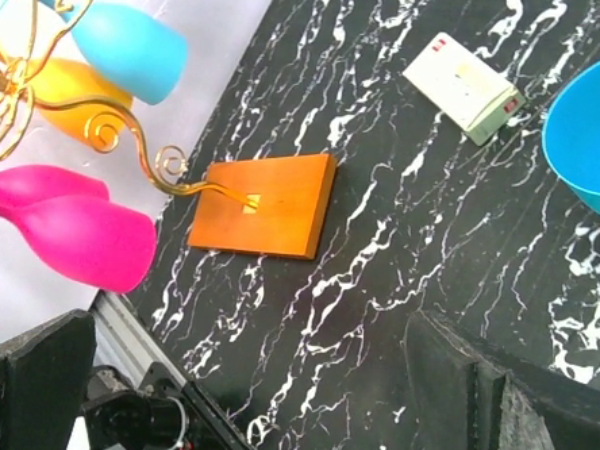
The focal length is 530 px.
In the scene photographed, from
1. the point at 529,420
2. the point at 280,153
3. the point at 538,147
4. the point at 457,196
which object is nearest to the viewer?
the point at 529,420

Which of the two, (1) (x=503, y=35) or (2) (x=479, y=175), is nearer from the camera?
(2) (x=479, y=175)

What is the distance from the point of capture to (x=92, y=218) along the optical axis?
0.447 metres

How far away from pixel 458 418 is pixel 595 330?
345 millimetres

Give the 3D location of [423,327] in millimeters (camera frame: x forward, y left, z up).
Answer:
(132, -31, -26)

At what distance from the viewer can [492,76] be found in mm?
482

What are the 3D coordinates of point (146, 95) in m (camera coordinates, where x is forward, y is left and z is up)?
(0.556, 0.160, 0.135)

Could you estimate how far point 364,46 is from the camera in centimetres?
65.4

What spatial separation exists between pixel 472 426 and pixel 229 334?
0.557m

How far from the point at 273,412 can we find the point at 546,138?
0.392m

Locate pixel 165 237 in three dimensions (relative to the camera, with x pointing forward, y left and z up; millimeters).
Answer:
(790, 202, -19)

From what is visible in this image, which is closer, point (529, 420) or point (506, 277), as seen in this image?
point (529, 420)

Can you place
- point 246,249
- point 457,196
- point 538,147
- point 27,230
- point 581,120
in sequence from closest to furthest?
point 581,120, point 27,230, point 538,147, point 457,196, point 246,249

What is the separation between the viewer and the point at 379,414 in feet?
1.574

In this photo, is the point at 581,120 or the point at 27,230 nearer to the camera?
the point at 581,120

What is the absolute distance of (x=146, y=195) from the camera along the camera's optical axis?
83.4 centimetres

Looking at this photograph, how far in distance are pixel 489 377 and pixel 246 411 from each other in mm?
527

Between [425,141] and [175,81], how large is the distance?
10.33 inches

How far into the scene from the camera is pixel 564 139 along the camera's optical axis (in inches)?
12.10

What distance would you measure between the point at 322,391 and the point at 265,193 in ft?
0.804

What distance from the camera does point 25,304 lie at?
77.9 cm

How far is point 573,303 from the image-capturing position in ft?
1.349

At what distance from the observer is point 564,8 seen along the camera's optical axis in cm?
50.4
